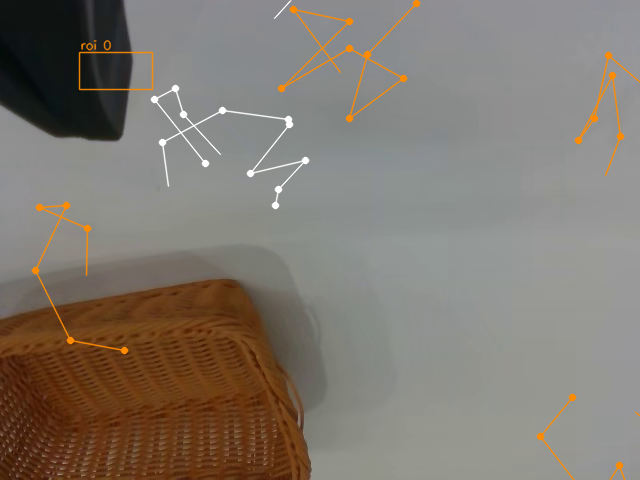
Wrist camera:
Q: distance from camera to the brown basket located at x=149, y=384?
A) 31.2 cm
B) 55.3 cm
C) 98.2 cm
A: B) 55.3 cm
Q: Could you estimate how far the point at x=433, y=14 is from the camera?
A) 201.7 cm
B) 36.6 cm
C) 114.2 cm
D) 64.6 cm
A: B) 36.6 cm
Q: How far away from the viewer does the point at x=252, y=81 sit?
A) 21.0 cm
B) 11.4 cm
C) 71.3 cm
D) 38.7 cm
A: D) 38.7 cm
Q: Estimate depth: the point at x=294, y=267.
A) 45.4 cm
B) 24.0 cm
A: A) 45.4 cm
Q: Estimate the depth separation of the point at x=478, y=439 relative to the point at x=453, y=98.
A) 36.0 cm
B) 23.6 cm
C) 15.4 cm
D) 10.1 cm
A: C) 15.4 cm
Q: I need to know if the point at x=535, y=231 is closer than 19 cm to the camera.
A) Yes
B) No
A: B) No
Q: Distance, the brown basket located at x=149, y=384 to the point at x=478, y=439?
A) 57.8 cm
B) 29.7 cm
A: B) 29.7 cm
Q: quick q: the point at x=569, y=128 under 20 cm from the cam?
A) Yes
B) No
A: B) No
